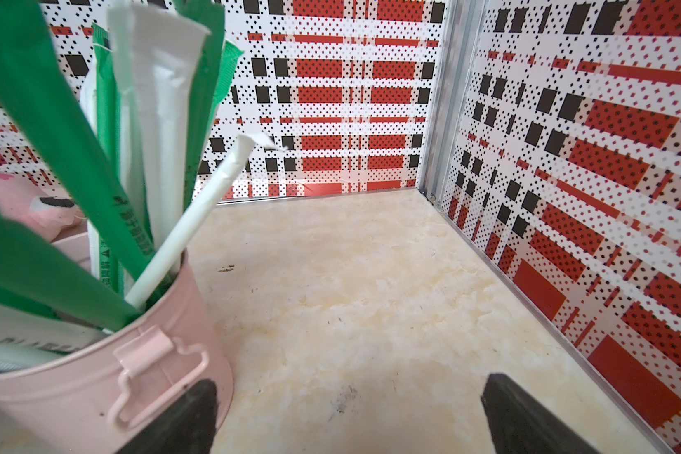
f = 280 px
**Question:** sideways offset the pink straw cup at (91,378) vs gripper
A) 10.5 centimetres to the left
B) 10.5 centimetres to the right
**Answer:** A

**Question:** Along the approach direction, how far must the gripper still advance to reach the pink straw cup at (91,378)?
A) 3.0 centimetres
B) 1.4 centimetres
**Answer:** B

